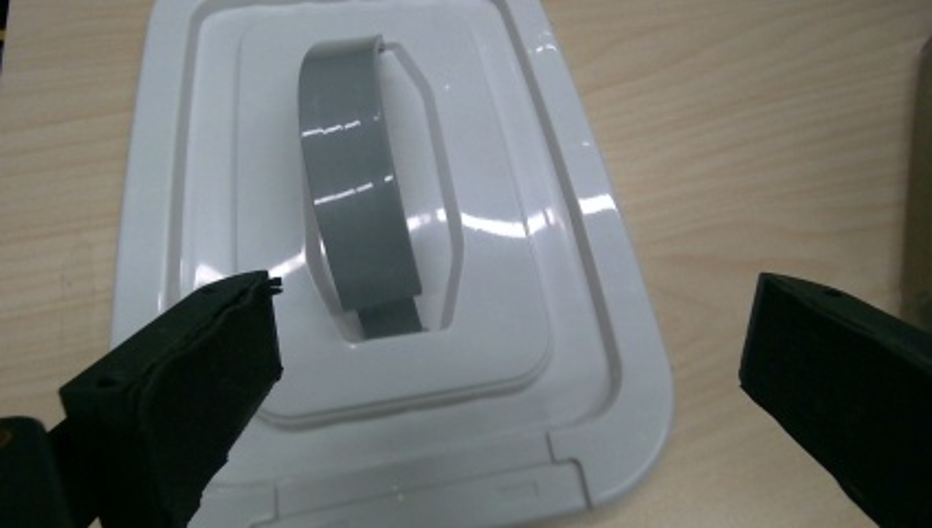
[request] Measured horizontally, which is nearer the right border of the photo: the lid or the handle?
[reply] the lid
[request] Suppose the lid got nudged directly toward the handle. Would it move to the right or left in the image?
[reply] left
